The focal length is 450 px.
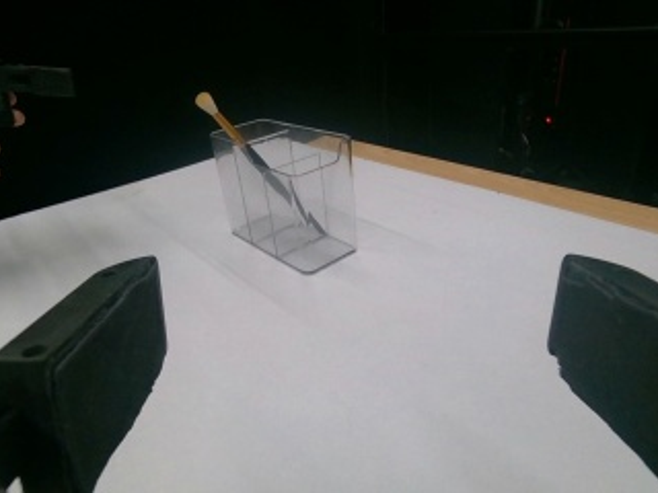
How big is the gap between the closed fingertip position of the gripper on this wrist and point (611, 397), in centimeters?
5.9

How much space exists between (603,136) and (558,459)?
1.749 meters

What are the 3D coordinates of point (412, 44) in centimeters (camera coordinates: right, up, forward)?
(28.1, 68.5, 151.6)

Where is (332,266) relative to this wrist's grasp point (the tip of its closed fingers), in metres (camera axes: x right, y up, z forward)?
(-0.003, -0.010, 0.264)

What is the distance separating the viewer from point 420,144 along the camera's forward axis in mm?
1695

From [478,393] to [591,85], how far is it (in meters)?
1.802

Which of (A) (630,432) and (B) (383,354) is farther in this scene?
(B) (383,354)

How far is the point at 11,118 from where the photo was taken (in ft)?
1.269

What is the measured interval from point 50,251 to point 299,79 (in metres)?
1.034

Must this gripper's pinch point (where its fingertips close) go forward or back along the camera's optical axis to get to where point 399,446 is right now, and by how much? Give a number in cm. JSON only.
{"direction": "forward", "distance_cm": 10.9}

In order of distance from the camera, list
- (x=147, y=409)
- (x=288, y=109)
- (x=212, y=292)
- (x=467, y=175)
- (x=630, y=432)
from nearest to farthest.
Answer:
(x=630, y=432), (x=147, y=409), (x=212, y=292), (x=467, y=175), (x=288, y=109)

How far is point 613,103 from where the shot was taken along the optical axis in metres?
1.582

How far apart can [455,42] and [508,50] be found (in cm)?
19.5

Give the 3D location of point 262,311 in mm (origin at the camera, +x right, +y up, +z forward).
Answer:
(-49, -48, 329)

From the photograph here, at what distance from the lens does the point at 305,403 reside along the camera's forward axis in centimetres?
25.0

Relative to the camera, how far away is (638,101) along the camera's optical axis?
149.1cm

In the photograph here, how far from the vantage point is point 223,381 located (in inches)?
10.60

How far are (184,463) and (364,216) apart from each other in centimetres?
29.1

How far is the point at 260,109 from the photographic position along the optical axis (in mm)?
1244

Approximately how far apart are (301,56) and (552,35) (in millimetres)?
658

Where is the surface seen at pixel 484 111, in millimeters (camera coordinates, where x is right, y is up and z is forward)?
(557, 484, 1619)

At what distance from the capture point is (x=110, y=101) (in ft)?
3.139

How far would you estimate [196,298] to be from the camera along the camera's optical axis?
0.350 m

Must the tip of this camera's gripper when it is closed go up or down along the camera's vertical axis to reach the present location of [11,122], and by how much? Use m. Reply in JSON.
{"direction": "up", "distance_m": 0.118}

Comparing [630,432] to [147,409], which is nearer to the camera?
[630,432]

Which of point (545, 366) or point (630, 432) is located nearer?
point (630, 432)

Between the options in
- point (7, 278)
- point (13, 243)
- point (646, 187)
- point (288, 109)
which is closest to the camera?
point (7, 278)
